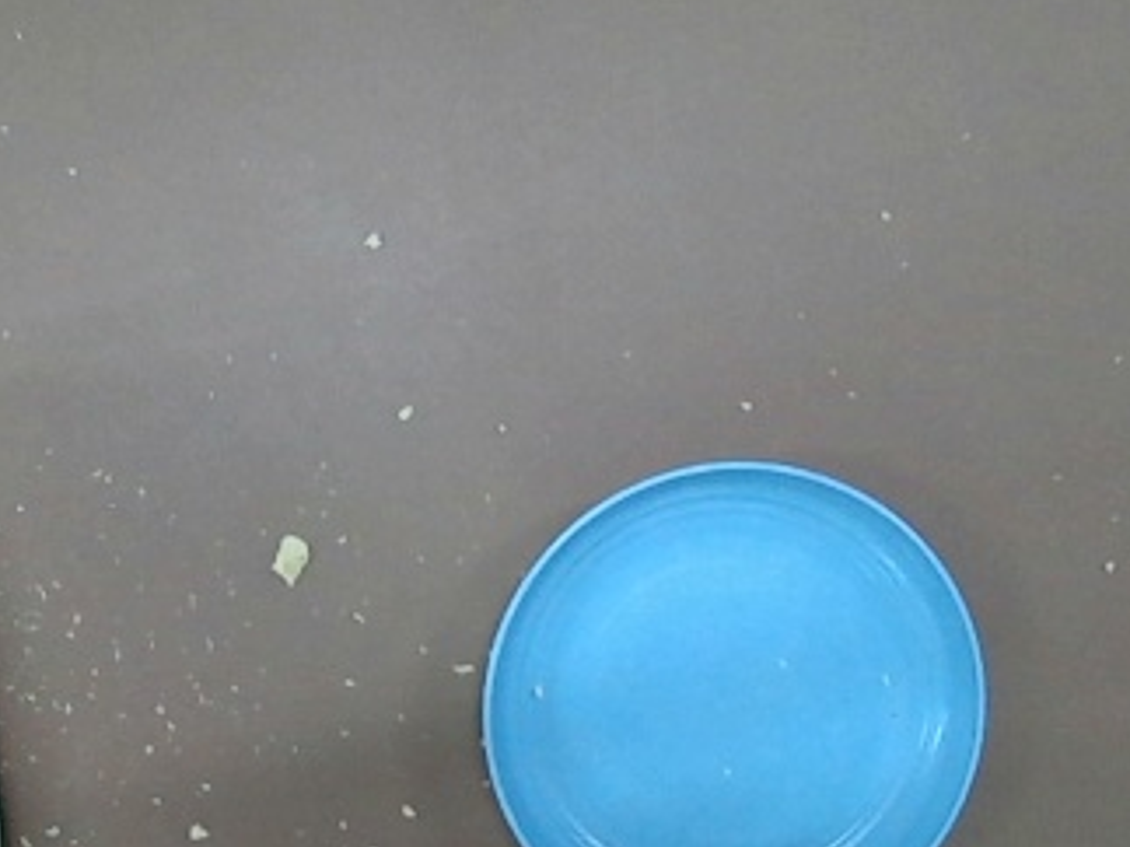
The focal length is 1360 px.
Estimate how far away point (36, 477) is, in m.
0.557
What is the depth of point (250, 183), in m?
0.542
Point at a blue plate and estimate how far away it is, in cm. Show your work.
Position in the image: (739, 670)
Edges: (491, 769), (977, 648)
Size in pixels = √((977 - 491)² + (769 - 648)²) = 501 px
Physical size ≈ 19.8 cm
Depth = focal length · physical size / size in pixels = 1360 · 19.8 / 501 = 53.7 cm
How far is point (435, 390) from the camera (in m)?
0.549
